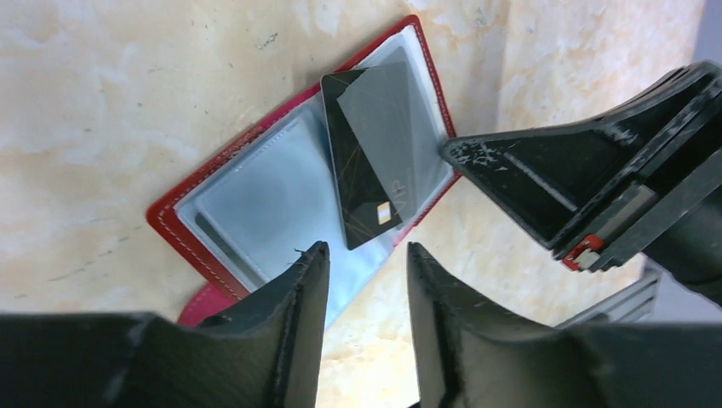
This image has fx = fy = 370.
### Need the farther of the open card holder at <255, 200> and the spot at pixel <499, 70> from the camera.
The spot at pixel <499, 70>.

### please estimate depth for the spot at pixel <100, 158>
Around 128 millimetres.

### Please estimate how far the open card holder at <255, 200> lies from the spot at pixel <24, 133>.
Around 77 millimetres.

